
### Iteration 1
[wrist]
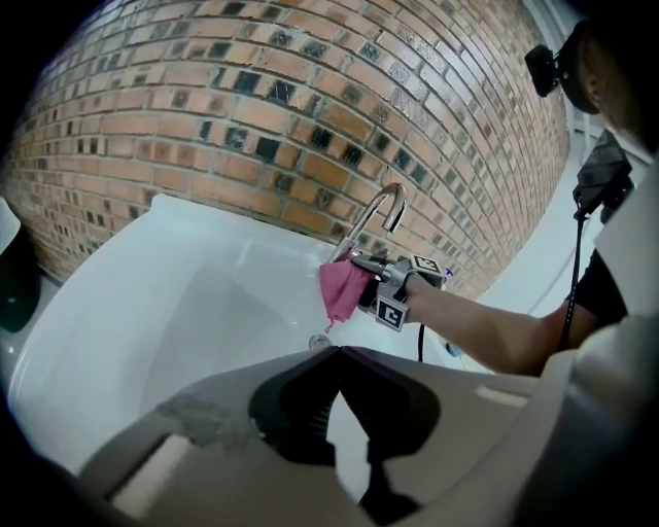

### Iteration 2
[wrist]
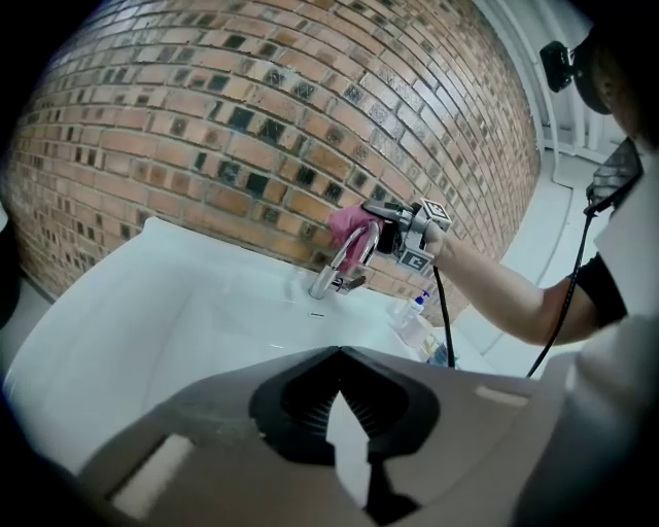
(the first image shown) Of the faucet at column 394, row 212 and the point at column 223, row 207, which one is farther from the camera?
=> The point at column 223, row 207.
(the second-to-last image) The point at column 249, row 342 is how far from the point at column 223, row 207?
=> 0.324 metres.
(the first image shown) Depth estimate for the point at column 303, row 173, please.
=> 0.323 metres.
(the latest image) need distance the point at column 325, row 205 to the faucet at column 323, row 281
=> 0.207 metres.
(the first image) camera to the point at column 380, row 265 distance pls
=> 0.297 metres.
